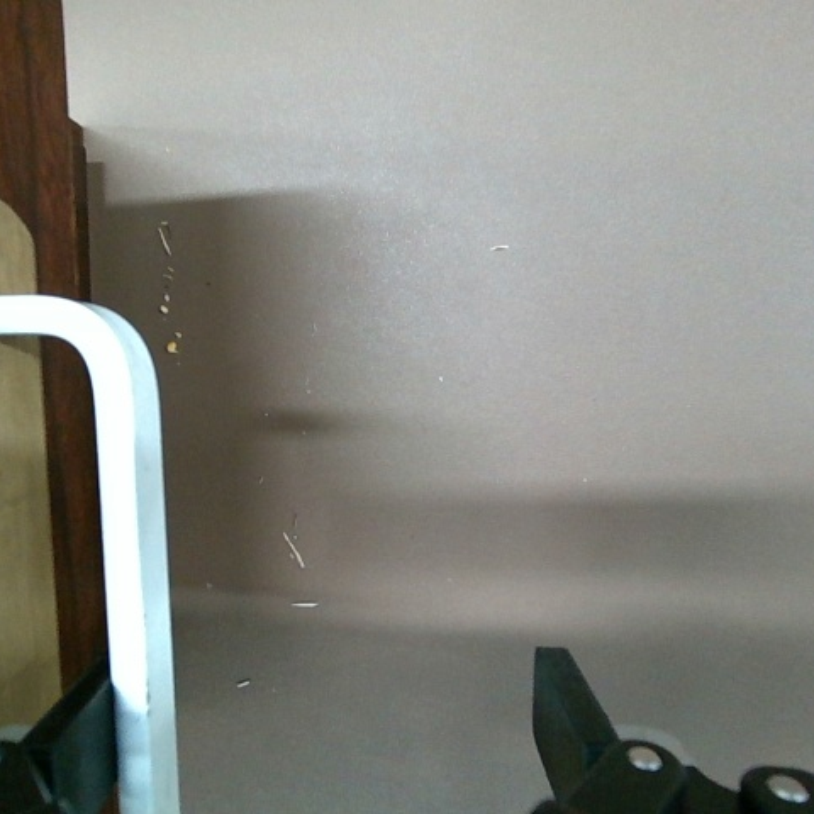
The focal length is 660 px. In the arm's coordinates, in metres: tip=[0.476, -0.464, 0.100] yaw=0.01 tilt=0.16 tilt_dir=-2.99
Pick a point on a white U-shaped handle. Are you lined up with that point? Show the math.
White U-shaped handle: pixel (112, 348)
Going straight down, the gripper lands at: (401, 535)
Error right in the picture ≈ -0.034 m
Error up in the picture ≈ 0.079 m
Picture right, in the arm's axes = (cos(yaw), sin(yaw)) = (cos(0.01), sin(0.01)) = (1.000, 0.010)
Picture up, in the arm's axes = (-sin(yaw), cos(yaw)) = (-0.010, 1.000)
Move = error right · picture right + error up · picture up = -0.034 · (1.000, 0.010) + 0.079 · (-0.010, 1.000) = (-0.035, 0.079) m
Goal = tip + move = (0.476, -0.464) + (-0.035, 0.079) = (0.441, -0.385) m
Length of the move = √((-0.035)² + 0.079²) = 0.086 m
Lined up (within 0.02 m)? 0.086 ≥ 0.02, so no
